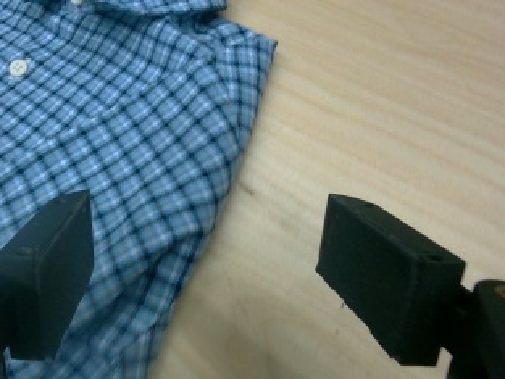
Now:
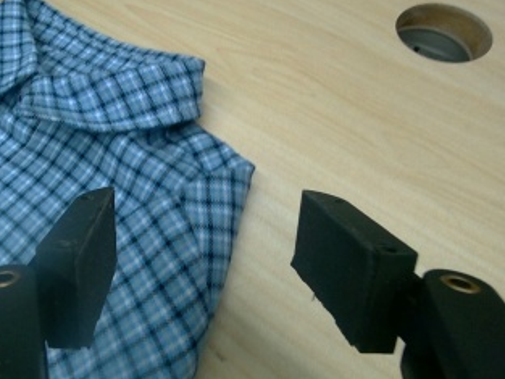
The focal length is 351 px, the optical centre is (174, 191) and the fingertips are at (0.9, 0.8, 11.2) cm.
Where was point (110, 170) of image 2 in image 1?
[147, 52]
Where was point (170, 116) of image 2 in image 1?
[200, 3]
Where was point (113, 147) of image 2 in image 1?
[150, 31]
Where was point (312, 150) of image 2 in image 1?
[329, 35]
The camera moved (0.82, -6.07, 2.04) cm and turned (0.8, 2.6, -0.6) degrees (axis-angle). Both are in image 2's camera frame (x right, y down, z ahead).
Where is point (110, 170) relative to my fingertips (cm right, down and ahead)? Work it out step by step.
In image 1: (147, 52)
Lens distortion: small
With the camera's turn undone = (147, 52) rotated by (-0.8, -2.6, 0.6) degrees = (133, 57)
Parallax in y = 57 - 170 = -113 px
Pixels from centre = 57 - 191 = -134 px
Depth = (focal length * move down - pixels from centre * move ahead) / parallax = (351 * (-6.07) - (-134) * 2.04) / (-113) = (-2130.57 - (-273.36)) / (-113) = -1857.21 / (-113) = 16.4 cm
Right of the camera = (x - centre x) * depth / focal length = (110 - 174) * 16.4 / 351 = -3.0 cm
Down from the camera = (y - centre y) * depth / focal length = (170 - 191) * 16.4 / 351 = -1.0 cm
Offset = (right, down, depth) - fingertips = (-3.0, -1.0, 16.4) - (0.9, 0.8, 11.2) = (-3.9, -1.8, 5.2) cm
Between the fingers? no
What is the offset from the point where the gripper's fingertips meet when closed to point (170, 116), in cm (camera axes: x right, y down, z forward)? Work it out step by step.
In image 1: (200, 3)
Lens distortion: small
With the camera's turn undone = (200, 3) rotated by (-0.8, -2.6, 0.6) degrees = (186, 10)
Parallax in y = 10 - 116 = -106 px
Pixels from centre = 10 - 191 = -181 px
Depth = (focal length * move down - pixels from centre * move ahead) / parallax = (351 * (-6.07) - (-181) * 2.04) / (-106) = (-2130.57 - (-369.24)) / (-106) = -1761.33 / (-106) = 16.6 cm
Right of the camera = (x - centre x) * depth / focal length = (170 - 174) * 16.6 / 351 = -0.2 cm
Down from the camera = (y - centre y) * depth / focal length = (116 - 191) * 16.6 / 351 = -3.5 cm
Offset = (right, down, depth) - fingertips = (-0.2, -3.5, 16.6) - (0.9, 0.8, 11.2) = (-1.1, -4.3, 5.4) cm
Between the fingers? no
